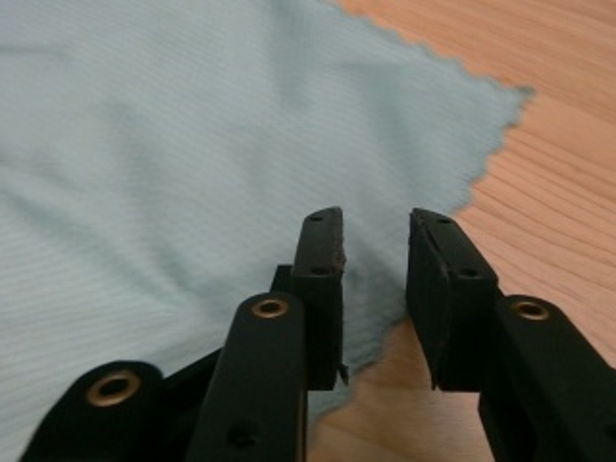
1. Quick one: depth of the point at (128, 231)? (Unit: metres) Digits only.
0.126
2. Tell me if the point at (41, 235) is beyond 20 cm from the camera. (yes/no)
No.
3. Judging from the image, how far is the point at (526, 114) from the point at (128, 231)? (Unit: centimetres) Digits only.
13.5
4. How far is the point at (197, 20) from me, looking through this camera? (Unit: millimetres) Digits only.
172
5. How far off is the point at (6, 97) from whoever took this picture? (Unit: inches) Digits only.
6.1
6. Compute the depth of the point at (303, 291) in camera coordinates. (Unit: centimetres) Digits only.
7.4
